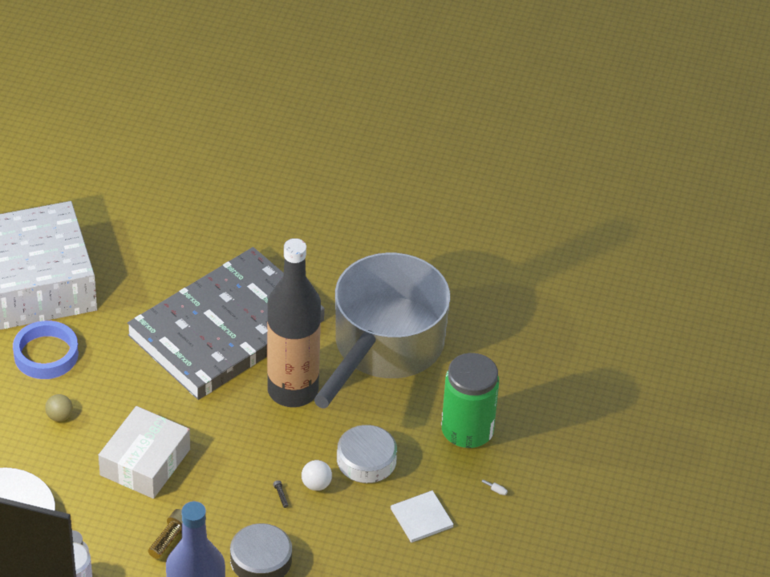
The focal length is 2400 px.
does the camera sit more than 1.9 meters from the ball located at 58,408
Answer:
yes
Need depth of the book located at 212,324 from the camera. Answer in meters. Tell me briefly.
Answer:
Looks like 3.58 meters.
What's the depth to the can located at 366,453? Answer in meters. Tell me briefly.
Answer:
It's roughly 3.42 meters from the lens.
